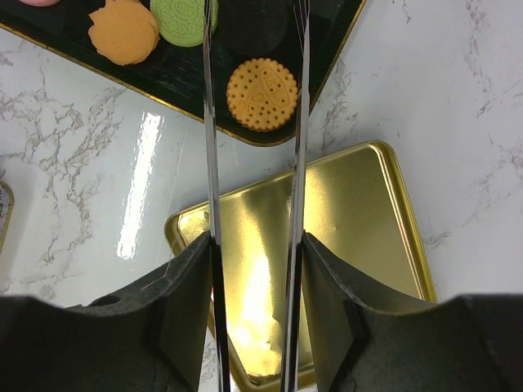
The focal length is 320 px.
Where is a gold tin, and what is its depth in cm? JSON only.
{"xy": [358, 210], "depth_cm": 24.4}
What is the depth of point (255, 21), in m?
0.20
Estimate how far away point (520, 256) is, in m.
0.26
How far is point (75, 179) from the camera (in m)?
0.24
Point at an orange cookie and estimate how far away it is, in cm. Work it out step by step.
Pixel: (262, 89)
Edges: (261, 59), (261, 131)
Size in the image = 131 - 59 = 72 px
Physical size ≈ 4.6 cm
Depth = focal length * physical size / size in the image = 320 * 4.6 / 72 = 20.4 cm
